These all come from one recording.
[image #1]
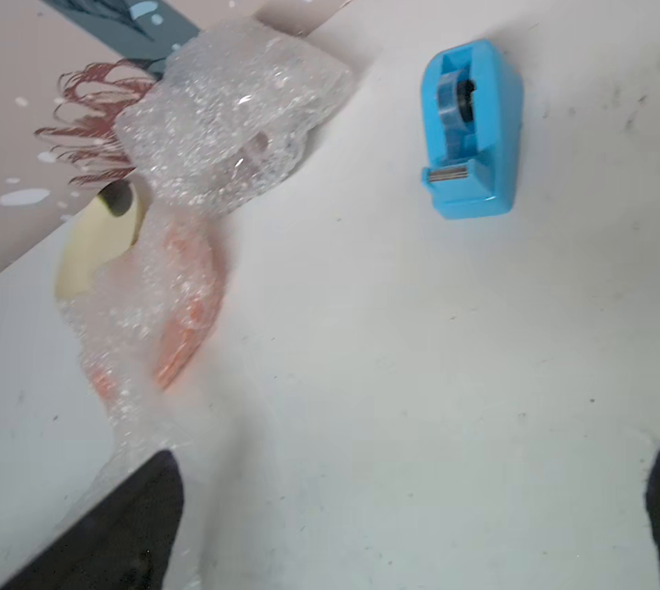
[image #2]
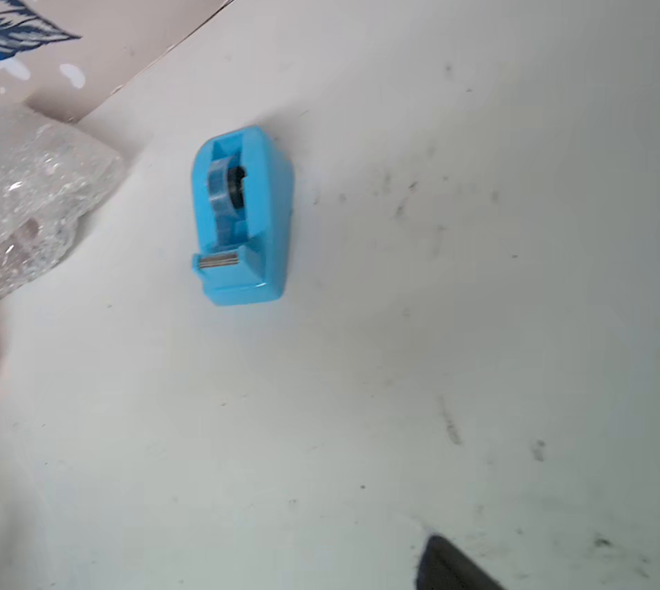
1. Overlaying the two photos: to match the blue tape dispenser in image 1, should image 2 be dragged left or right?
right
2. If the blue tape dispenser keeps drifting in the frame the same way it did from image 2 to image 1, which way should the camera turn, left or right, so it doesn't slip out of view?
right
